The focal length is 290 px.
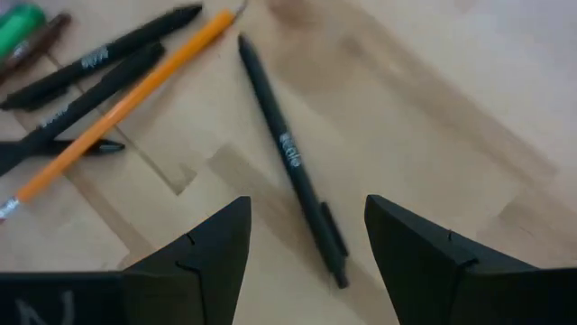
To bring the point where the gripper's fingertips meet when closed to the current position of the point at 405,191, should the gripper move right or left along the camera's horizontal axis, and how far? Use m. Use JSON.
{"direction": "right", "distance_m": 0.050}

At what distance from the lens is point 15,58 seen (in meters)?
0.188

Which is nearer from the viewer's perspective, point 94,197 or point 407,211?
point 407,211

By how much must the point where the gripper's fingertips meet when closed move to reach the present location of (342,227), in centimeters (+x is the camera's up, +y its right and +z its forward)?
(-1.6, 1.8, 4.5)

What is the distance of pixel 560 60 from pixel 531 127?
0.118ft

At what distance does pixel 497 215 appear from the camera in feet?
0.468

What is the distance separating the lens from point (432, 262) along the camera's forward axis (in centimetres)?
6.8

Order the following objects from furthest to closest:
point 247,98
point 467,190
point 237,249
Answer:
point 247,98
point 467,190
point 237,249

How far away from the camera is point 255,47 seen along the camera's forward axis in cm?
17.0

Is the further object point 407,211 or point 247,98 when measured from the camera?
point 247,98

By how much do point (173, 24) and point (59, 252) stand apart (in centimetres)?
15.5

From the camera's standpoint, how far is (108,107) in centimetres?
18.1

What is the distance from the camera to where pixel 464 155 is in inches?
5.80

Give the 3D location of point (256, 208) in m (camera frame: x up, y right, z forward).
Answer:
(-0.025, -0.017, 0.162)

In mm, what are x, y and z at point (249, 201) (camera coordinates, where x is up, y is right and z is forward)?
(-14, -13, 103)

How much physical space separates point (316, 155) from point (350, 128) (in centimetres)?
2.3

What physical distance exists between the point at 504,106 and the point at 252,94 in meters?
0.131

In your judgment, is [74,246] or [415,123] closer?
[415,123]

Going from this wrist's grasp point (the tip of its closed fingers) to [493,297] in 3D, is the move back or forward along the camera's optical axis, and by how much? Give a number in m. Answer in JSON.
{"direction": "back", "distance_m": 0.058}

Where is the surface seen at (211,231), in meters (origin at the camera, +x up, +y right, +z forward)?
(-0.018, -0.019, 0.075)

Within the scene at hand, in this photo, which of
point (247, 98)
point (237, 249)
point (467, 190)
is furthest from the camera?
point (247, 98)

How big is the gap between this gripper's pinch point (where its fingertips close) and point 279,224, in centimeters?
5.5

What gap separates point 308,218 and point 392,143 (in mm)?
59

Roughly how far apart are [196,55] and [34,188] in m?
0.118

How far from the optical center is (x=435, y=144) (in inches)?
5.90

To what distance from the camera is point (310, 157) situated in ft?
0.524

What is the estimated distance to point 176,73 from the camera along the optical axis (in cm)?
17.6
